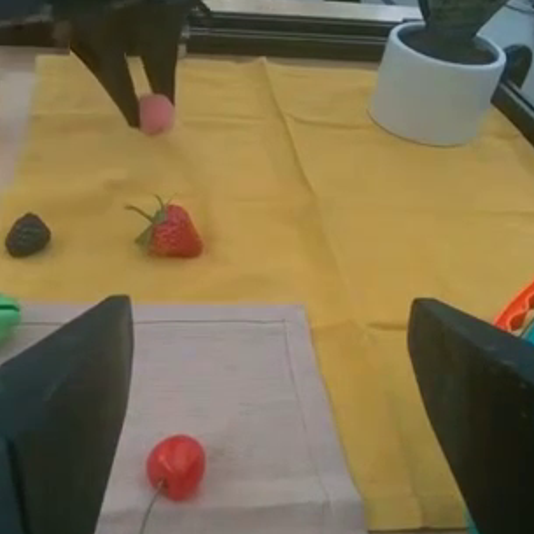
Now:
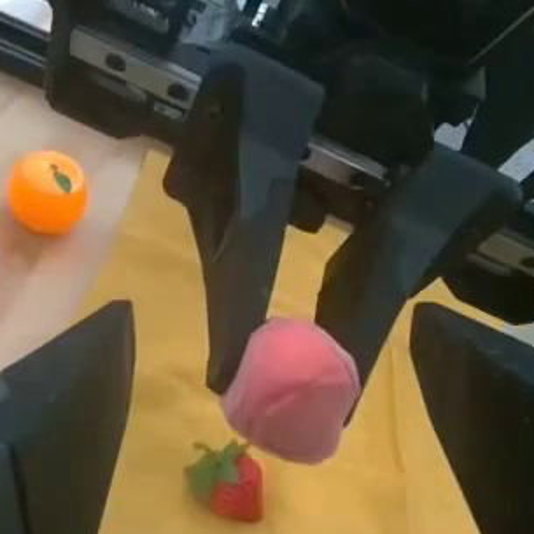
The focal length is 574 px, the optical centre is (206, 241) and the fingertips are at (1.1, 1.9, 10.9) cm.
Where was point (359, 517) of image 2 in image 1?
[280, 227]
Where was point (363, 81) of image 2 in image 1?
out of view
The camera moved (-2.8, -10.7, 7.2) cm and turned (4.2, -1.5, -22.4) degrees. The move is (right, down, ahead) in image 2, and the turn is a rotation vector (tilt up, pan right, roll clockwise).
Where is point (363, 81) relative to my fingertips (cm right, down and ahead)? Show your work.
In image 1: out of view, so can't triangulate
Estimated depth ≈ 16.2 cm
Right of the camera = (x - centre x) × depth / focal length = (363 - 206) × 16.2 / 574 = 4.4 cm
Down from the camera = (y - centre y) × depth / focal length = (81 - 241) × 16.2 / 574 = -4.5 cm
From the fingertips = (right, down, depth) - fingertips = (4.4, -4.5, 16.2) - (1.1, 1.9, 10.9) = (3.3, -6.4, 5.3) cm
Between the fingers? no
